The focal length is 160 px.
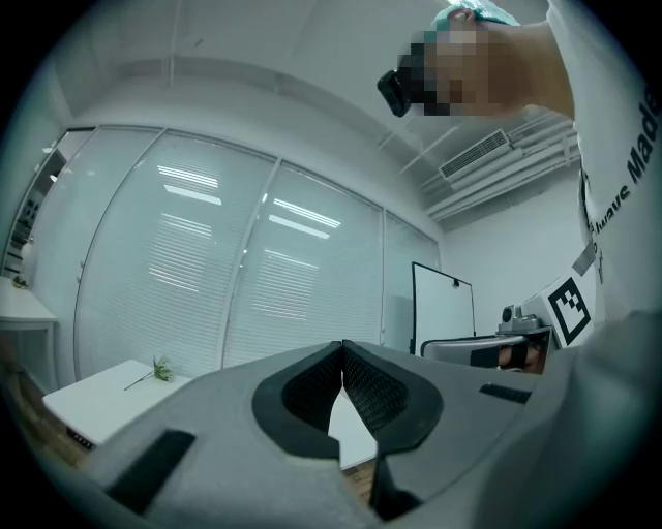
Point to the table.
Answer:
(93, 398)

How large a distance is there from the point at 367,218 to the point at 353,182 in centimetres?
38.9

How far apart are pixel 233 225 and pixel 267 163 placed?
0.594m

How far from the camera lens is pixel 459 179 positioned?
1456 millimetres

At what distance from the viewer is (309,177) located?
1214 mm

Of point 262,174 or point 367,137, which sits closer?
point 262,174

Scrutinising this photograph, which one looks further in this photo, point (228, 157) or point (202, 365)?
point (228, 157)

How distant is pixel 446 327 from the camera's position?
1134 millimetres

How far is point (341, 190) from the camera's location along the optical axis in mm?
1339

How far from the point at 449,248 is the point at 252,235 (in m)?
2.488

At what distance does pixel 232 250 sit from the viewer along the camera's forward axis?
2.708 feet

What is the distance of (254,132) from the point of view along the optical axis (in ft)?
3.332

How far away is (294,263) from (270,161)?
0.855m

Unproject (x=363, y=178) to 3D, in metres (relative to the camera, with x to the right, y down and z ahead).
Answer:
(0.319, -0.899, 1.495)

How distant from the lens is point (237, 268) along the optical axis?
799 millimetres

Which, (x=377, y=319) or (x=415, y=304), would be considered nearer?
(x=415, y=304)

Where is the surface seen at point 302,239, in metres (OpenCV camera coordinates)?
(-0.211, -0.172, 1.062)

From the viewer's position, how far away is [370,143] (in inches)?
69.28
